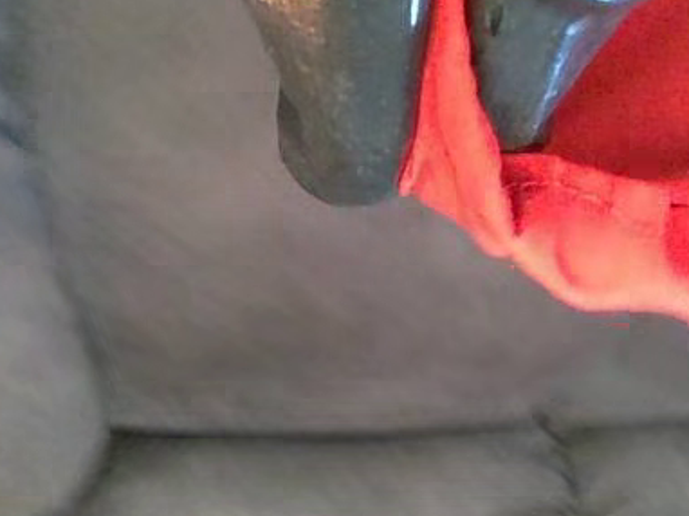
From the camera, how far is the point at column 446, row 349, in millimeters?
The point at column 446, row 349 sits about 610 mm away.

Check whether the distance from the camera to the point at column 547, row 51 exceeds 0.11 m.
no

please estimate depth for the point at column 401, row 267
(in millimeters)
The depth is 516 mm.

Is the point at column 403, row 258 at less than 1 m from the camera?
yes

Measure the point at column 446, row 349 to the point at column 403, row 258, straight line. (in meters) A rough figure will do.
Straight line: 0.14 m.

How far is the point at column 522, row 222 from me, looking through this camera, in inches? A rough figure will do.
The point at column 522, row 222 sits about 3 in away.

